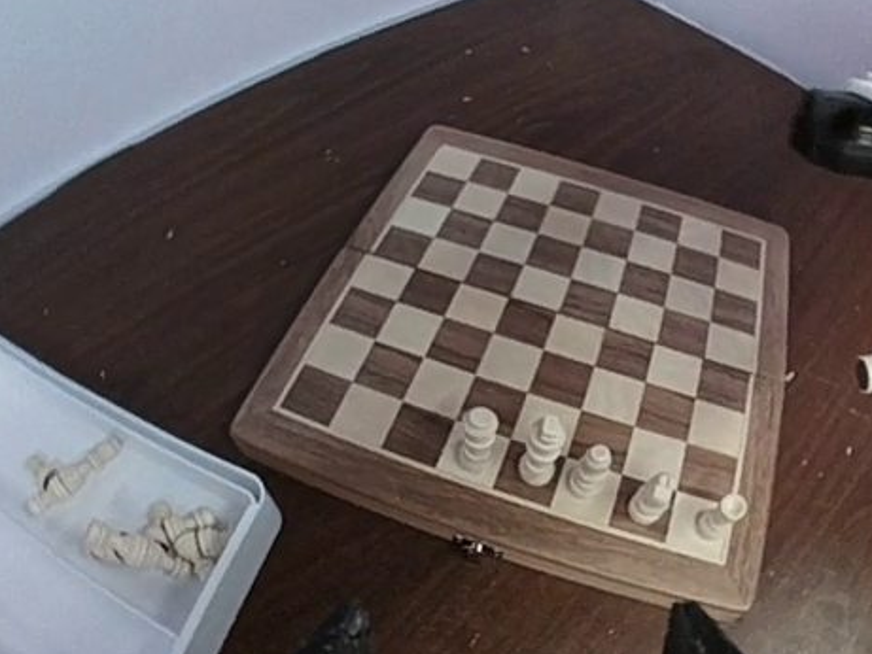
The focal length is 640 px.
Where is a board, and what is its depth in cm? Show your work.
Location: (515, 280)
Edge pixels: (317, 290), (775, 433)
Apparent size = √((775 − 317)² + (433 − 290)²) = 480 px
Real size ≈ 28.5 cm
Depth = focal length × real size ÷ apparent size = 640 × 28.5 ÷ 480 = 38.0 cm
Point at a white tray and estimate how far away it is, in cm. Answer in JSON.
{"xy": [61, 645], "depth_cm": 24.6}
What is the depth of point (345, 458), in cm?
31.5
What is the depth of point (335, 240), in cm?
43.6
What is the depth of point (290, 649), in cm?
27.2
